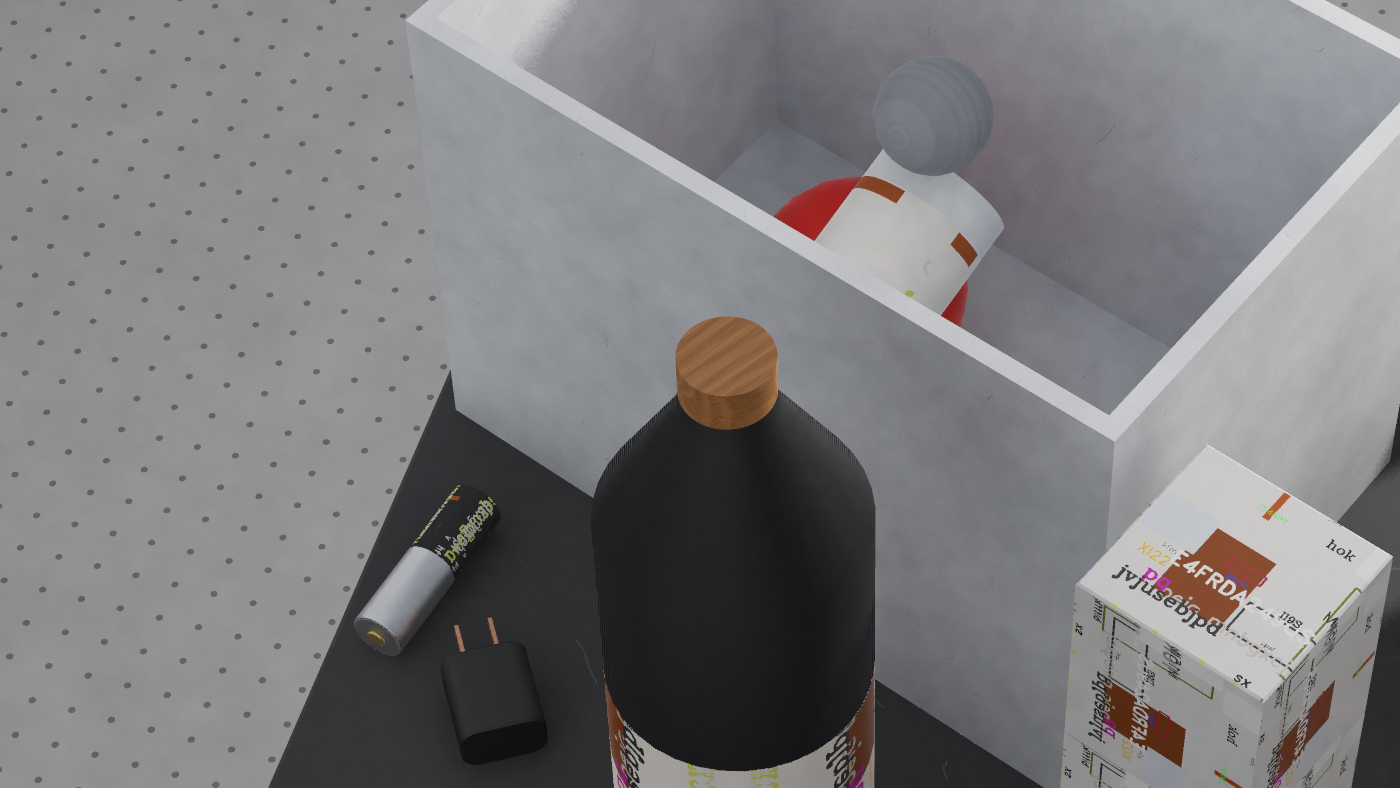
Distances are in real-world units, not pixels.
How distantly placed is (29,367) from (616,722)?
1.42 meters

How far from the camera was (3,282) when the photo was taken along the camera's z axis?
268.5cm

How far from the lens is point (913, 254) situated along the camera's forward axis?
1.43 m

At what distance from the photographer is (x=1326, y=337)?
1.38 meters

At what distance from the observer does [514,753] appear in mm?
1448

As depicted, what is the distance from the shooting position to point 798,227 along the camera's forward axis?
1497 millimetres

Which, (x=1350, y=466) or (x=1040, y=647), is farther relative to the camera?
(x=1350, y=466)

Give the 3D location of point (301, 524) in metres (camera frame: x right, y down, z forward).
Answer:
(-0.256, 0.084, 2.552)

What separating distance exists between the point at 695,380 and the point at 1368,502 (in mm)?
435

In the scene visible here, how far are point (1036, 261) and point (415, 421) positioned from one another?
42.32 inches

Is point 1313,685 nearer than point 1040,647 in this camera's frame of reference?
Yes

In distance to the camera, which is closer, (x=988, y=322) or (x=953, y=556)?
(x=953, y=556)

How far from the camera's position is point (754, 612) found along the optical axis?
1.20 m

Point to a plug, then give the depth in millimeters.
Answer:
(493, 701), 1439 millimeters

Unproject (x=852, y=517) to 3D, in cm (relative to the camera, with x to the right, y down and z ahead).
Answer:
(4.6, 3.8, 121.1)

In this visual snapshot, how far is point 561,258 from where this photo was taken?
55.70 inches

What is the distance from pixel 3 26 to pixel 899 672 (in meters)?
1.54

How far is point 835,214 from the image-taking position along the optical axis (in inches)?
57.18

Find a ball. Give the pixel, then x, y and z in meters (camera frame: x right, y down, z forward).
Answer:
(933, 115), at (0.082, -0.098, 1.401)
